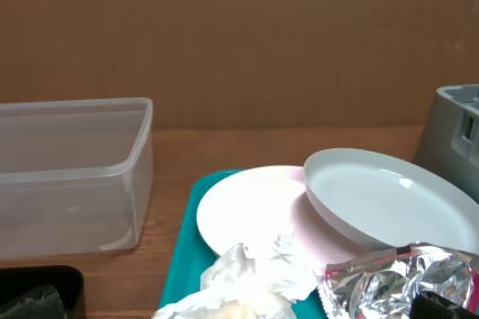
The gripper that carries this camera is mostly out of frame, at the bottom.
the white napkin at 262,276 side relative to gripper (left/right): Right.
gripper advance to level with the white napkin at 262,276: 0.12m.
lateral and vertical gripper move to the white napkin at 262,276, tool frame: Right: 0.02m, then down: 0.10m.
